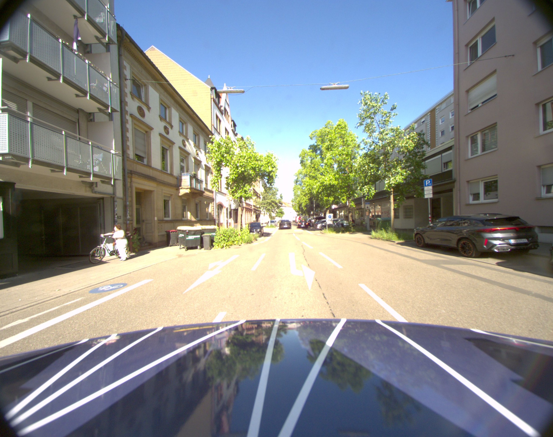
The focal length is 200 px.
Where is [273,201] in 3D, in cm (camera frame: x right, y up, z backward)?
(-49, 316, -3715)

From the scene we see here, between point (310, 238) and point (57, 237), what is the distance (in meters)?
15.0

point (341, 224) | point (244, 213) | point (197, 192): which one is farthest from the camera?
point (244, 213)

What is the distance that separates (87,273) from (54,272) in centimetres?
125

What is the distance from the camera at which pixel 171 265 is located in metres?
8.33

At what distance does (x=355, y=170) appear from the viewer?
1763 cm

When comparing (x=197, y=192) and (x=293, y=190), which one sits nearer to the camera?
(x=197, y=192)

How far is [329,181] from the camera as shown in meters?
19.1

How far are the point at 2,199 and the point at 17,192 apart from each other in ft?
2.82

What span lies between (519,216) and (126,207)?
1906 cm

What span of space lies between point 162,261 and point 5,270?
4.21m

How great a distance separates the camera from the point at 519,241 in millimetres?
6316

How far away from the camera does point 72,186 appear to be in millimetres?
7504

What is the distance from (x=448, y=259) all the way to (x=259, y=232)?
13.7 m

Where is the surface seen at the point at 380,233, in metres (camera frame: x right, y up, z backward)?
(7.77, -1.12, -14.44)

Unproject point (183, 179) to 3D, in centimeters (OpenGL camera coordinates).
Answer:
(-687, 285, -1448)

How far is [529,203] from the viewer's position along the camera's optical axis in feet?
29.0

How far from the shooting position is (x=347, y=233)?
20440 mm

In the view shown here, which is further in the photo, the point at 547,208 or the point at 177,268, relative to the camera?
the point at 547,208

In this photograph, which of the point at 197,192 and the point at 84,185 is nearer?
the point at 84,185

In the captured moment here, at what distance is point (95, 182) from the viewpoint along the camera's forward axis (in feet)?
23.8

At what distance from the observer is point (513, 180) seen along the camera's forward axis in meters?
9.45

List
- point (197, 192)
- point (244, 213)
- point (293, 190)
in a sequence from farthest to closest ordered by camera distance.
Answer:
point (293, 190) > point (244, 213) > point (197, 192)
